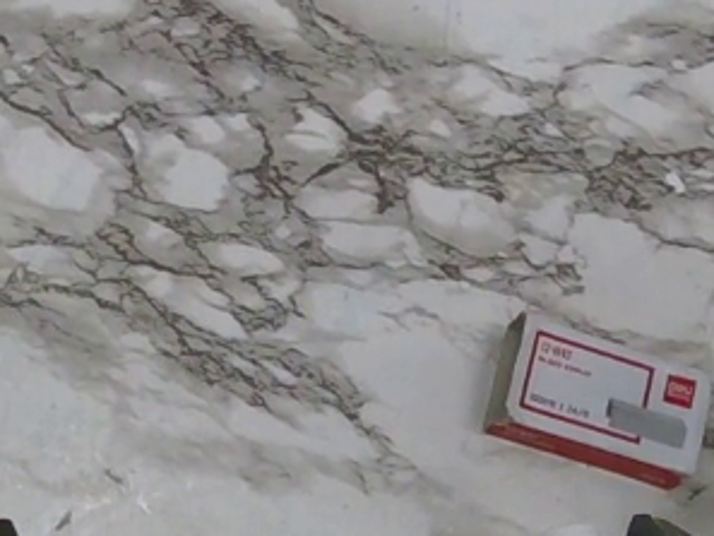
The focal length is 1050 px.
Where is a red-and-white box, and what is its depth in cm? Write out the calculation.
Position in the image: (604, 407)
Opposite edges: (497, 369), (701, 434)
Span in pixels = √((701 - 497)² + (434 - 369)²) = 214 px
Physical span ≈ 7.1 cm
Depth = focal length · physical span / span in pixels = 1050 · 7.1 / 214 = 34.8 cm
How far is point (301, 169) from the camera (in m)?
0.348
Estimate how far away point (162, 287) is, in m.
0.331
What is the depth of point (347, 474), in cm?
33.1
